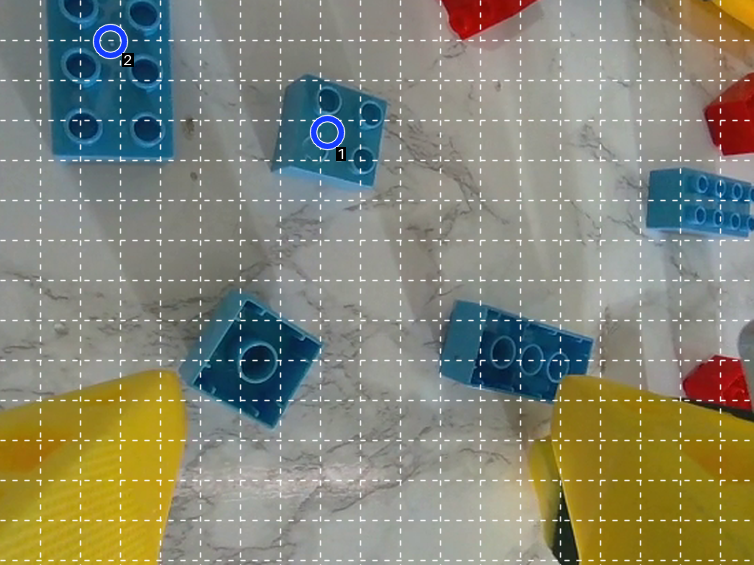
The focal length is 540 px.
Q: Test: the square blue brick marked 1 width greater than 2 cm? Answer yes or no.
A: Yes
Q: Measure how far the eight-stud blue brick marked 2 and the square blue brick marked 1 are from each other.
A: 6.9 cm
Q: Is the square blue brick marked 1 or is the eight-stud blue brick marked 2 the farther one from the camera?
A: The square blue brick
